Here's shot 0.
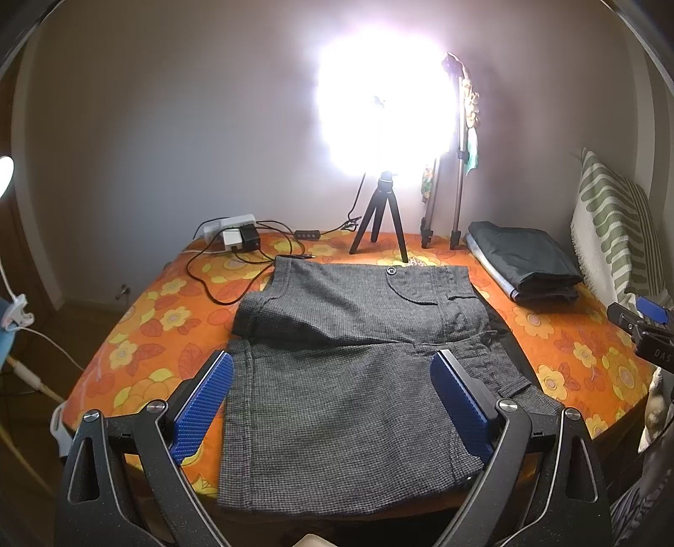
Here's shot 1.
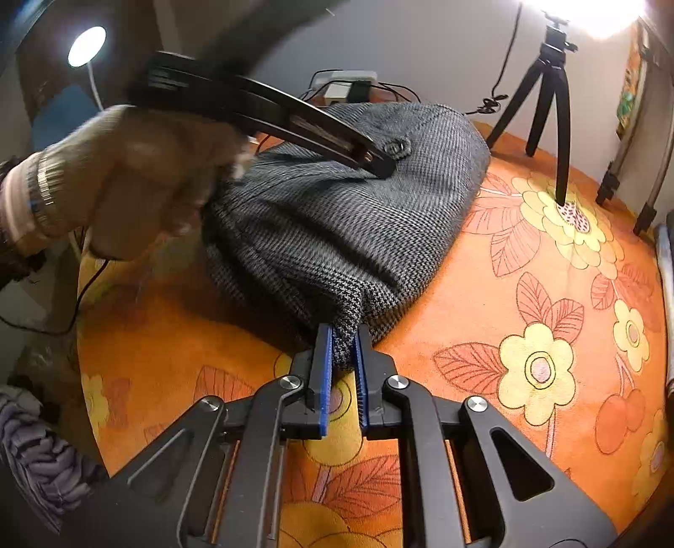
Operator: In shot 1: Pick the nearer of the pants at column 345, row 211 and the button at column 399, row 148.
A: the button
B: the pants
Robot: B
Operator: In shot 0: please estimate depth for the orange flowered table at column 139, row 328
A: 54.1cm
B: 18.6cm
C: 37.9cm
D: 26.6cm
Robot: C
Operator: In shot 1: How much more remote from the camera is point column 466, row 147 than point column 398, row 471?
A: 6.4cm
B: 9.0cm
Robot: B
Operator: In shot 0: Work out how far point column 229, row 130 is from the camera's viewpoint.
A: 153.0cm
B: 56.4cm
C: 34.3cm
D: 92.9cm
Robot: B
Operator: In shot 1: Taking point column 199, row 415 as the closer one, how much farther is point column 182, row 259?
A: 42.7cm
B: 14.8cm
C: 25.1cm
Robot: B
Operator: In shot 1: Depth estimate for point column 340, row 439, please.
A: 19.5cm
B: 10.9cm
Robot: B
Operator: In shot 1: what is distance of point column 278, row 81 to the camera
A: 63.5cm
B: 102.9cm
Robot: A
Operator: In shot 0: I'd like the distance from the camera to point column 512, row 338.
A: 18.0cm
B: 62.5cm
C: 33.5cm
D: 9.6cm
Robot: C
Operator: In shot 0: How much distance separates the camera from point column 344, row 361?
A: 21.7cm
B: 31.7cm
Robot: B
